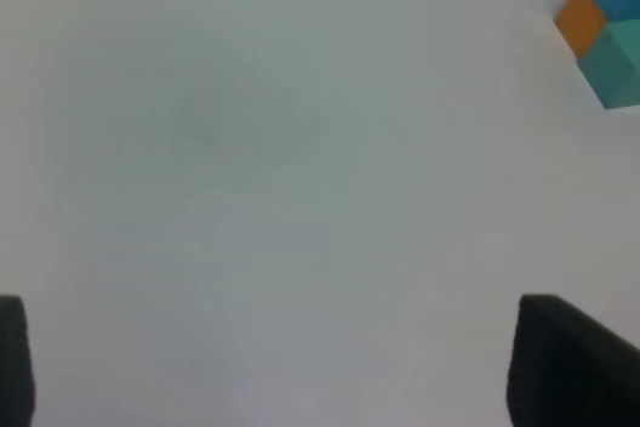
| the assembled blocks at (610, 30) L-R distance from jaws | Right 21.2 cm |
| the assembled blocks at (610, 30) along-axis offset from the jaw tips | 33.8 cm |
